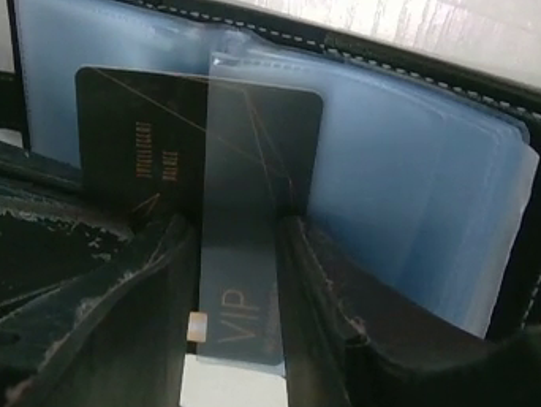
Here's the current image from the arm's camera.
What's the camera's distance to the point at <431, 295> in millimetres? 135 mm
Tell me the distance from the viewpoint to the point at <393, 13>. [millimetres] 119 mm
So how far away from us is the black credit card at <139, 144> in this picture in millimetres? 143 mm
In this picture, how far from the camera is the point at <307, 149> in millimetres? 134 mm
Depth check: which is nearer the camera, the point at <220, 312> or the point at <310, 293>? The point at <310, 293>
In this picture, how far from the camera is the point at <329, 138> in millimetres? 130 mm
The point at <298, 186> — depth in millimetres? 139 mm
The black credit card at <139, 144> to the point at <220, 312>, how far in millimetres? 51 mm
